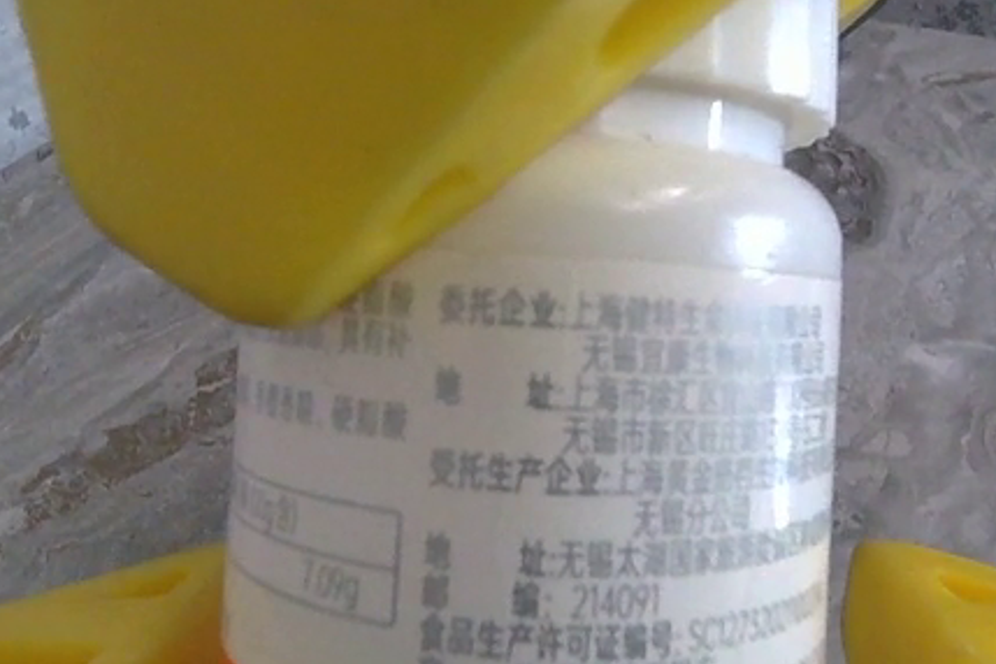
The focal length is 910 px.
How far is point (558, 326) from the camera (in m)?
0.050
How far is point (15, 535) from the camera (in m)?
0.305
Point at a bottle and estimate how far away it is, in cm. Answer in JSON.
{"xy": [530, 500], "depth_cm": 5.1}
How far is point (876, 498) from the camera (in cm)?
29.4
